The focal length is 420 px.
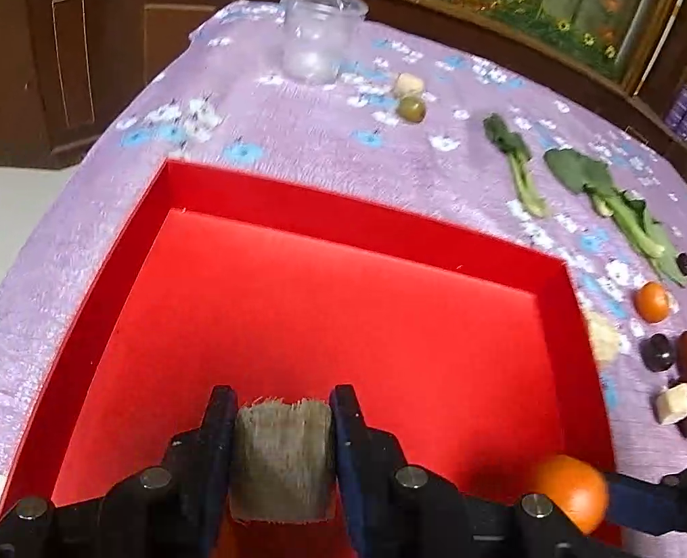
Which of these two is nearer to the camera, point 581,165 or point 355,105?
point 355,105

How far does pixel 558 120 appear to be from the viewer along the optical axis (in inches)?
19.82

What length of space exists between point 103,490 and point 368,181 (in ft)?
0.77

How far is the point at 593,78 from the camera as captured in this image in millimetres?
1129

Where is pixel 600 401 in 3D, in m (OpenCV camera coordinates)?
(0.127, 0.057, 0.168)

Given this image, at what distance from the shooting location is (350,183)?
0.887 ft

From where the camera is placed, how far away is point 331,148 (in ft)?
0.96

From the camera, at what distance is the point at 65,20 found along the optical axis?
85.7 centimetres

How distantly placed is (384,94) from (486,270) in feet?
0.75

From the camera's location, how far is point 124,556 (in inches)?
1.98

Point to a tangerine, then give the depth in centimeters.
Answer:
(570, 491), 11.1 centimeters

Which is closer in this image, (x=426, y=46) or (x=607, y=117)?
(x=426, y=46)

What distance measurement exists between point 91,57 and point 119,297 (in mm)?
1317

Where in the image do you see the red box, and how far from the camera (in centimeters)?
(352, 211), 21.1 centimeters

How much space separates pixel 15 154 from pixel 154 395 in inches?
60.61

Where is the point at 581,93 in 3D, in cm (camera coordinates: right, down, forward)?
(85.9, -64.2, 118.4)

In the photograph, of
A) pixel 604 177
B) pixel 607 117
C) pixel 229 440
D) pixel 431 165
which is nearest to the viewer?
pixel 229 440

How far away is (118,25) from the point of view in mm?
970

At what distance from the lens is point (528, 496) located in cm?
7.1
